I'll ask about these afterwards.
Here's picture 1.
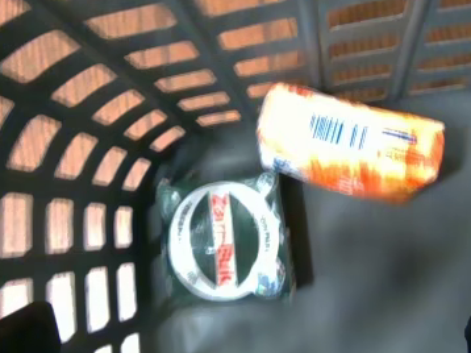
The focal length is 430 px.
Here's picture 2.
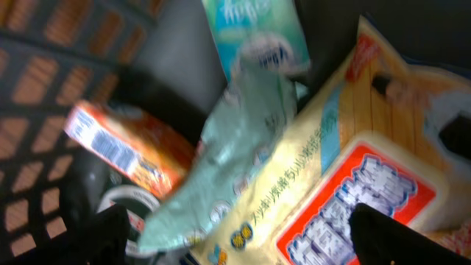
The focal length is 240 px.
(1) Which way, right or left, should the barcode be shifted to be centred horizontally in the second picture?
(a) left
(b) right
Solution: b
